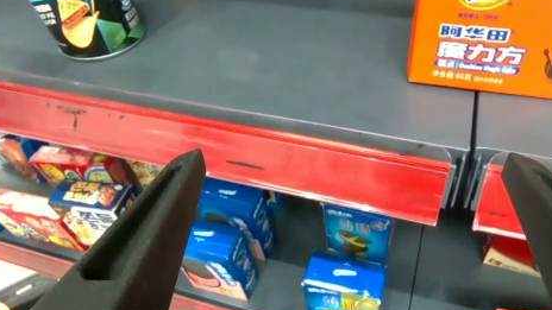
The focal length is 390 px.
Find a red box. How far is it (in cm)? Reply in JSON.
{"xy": [64, 164], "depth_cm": 64.5}
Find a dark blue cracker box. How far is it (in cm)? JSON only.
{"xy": [345, 280], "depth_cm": 48.4}
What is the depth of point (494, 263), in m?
0.62
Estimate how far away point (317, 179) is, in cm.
24.9
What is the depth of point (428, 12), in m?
0.22
